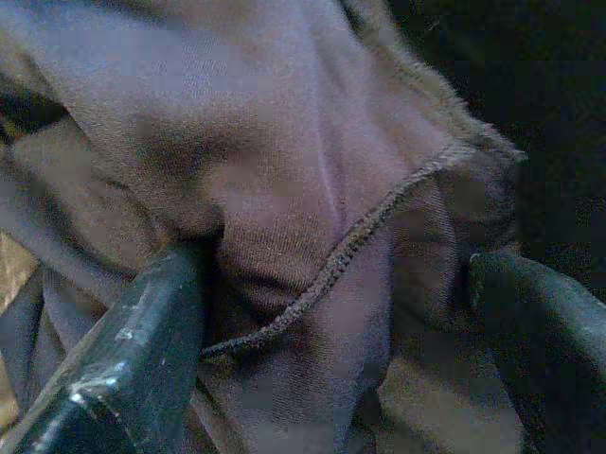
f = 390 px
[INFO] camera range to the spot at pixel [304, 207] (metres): 0.078
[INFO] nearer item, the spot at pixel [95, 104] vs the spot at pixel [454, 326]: spot at pixel [95, 104]
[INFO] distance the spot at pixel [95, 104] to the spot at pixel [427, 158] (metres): 0.068
